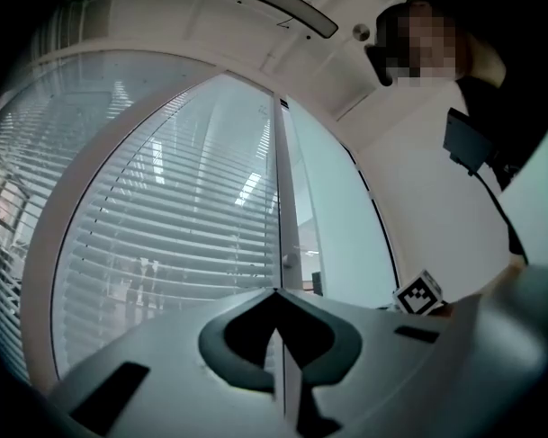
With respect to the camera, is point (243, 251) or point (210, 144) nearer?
point (243, 251)

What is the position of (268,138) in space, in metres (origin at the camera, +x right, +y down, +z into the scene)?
(-0.021, -0.297, 0.461)

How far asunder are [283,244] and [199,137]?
0.345 meters

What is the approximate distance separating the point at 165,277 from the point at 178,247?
51mm

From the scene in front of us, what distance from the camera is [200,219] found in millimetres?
229

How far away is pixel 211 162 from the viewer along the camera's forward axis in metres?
0.290

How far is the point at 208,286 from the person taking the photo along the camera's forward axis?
0.633 feet

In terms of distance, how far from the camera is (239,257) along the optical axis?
0.790 ft

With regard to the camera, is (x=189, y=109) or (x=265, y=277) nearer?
(x=265, y=277)

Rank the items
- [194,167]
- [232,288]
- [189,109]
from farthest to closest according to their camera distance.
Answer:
[189,109]
[194,167]
[232,288]

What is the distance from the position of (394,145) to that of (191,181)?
5.898 feet

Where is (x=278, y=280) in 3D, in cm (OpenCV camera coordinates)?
(0.9, 12.2, 25.4)

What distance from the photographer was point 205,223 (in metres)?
0.231

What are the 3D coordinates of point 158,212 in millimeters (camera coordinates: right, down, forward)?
(-196, -12, 192)

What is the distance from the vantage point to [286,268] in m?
0.267

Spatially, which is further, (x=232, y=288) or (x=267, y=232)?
(x=267, y=232)

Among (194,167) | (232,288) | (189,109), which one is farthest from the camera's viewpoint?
(189,109)

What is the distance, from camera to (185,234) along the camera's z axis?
20.6 cm

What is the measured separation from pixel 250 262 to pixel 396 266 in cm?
101.2

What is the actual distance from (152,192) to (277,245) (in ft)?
0.875

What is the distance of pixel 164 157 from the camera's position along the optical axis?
229mm

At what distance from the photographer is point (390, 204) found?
3.419ft

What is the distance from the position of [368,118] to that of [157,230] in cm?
237.3
